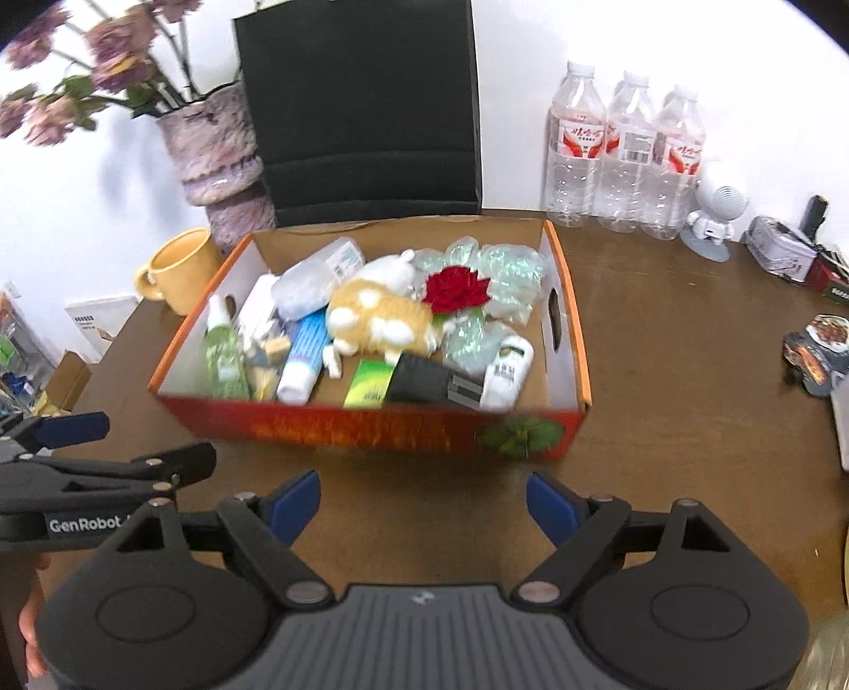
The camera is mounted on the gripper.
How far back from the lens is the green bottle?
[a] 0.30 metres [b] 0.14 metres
[a] 0.30 metres
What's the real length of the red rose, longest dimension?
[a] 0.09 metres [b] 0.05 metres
[b] 0.05 metres
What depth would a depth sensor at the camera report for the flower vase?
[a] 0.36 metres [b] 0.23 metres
[a] 0.36 metres
